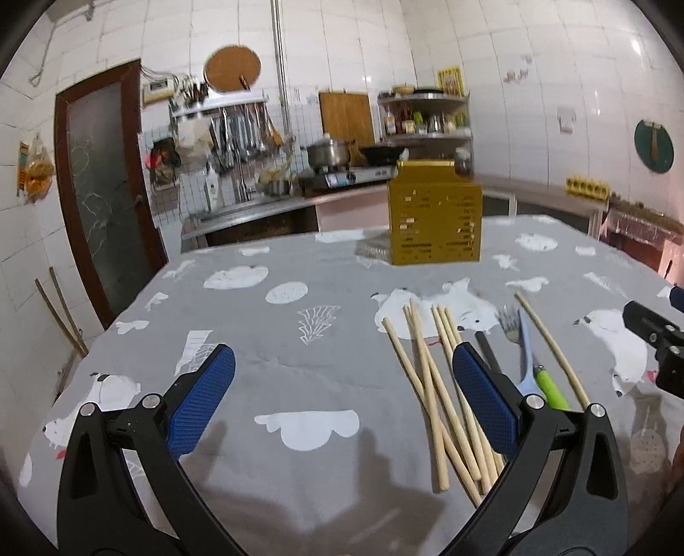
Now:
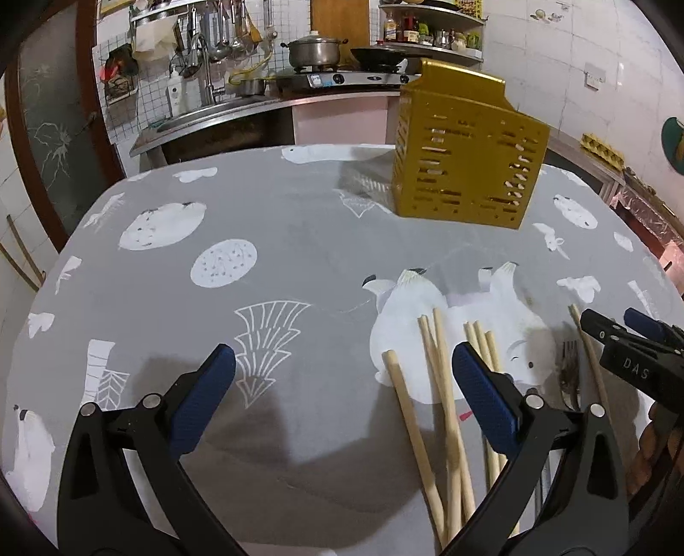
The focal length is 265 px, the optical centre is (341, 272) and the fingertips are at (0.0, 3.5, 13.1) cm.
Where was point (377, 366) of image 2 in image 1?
[378, 325]
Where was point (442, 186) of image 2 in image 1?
[417, 242]
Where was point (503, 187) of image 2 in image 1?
[458, 234]
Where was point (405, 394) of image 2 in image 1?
[394, 335]
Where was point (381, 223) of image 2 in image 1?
[383, 269]
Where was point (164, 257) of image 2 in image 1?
[243, 292]
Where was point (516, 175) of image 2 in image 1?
[465, 224]
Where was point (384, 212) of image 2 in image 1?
[384, 264]
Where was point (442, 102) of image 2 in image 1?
[408, 189]
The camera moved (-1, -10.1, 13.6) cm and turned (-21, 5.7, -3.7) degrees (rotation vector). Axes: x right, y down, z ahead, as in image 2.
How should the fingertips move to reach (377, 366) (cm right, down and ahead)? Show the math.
Match in image 1: (378, 325)
Lens distortion: small
With the camera's turn undone = (378, 325) rotated by (21, -5.7, 3.7) degrees = (351, 228)
Shift in y = 228 − 366 = -138 px
Pixels from centre = 228 − 272 = -44 px
Depth = (focal length × move down − pixels from centre × move ahead) / shift = (265 × (-10.1) − (-44) × 13.6) / (-138) = (-2676.5 − (-598.4)) / (-138) = -2078.1 / (-138) = 15.1 cm
Right of the camera ≈ 2.1 cm
Down from the camera ≈ 5.6 cm
Offset = (right, down, depth) − fingertips = (2.1, 5.6, 15.1) − (0.0, 3.5, 13.1) = (2.1, 2.1, 2.0) cm
Between the fingers? no
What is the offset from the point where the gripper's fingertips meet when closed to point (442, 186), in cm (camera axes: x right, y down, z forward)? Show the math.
Match in image 1: (417, 242)
Lens distortion: too large to triangulate
Estimated depth ≈ 23.4 cm
Right of the camera ≈ 9.8 cm
Down from the camera ≈ -8.3 cm
Offset = (right, down, depth) − fingertips = (9.8, -8.3, 23.4) − (0.0, 3.5, 13.1) = (9.8, -11.8, 10.3) cm
Between the fingers? no
